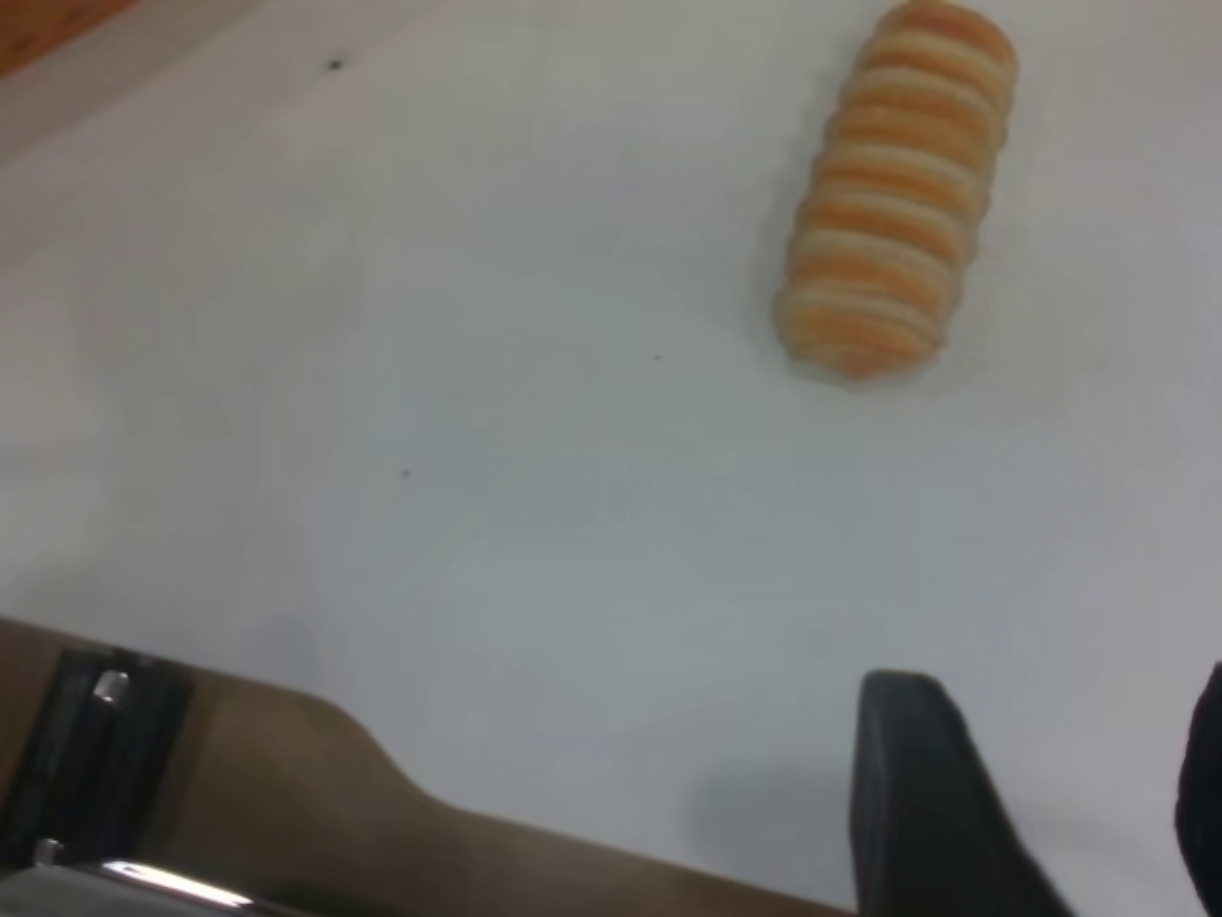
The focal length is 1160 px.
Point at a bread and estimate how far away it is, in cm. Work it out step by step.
Position in the image: (898, 191)
Endpoints: (813, 160), (983, 219)
Span in the image = √((983 − 813)² + (219 − 160)²) = 180 px
True span ≈ 6.4 cm
Depth = focal length × true span / span in the image = 1160 × 6.4 / 180 = 41.2 cm
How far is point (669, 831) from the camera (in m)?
0.39
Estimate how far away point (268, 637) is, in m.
0.41
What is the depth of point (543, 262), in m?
0.44
